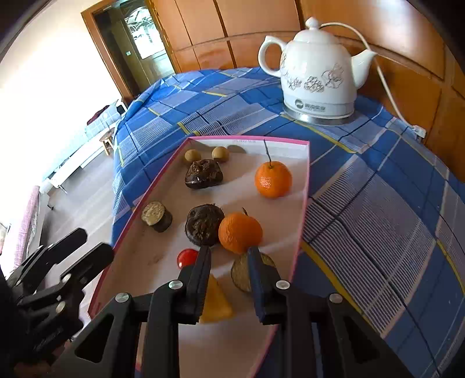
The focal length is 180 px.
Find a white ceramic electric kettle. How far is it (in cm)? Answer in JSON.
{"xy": [322, 79], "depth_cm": 19.9}
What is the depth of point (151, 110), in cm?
53.5
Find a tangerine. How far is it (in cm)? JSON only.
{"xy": [239, 231], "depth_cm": 14.6}
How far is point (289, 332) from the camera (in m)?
0.049
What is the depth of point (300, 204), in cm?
18.5
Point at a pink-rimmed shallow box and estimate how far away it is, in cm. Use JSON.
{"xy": [230, 348], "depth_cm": 11.9}
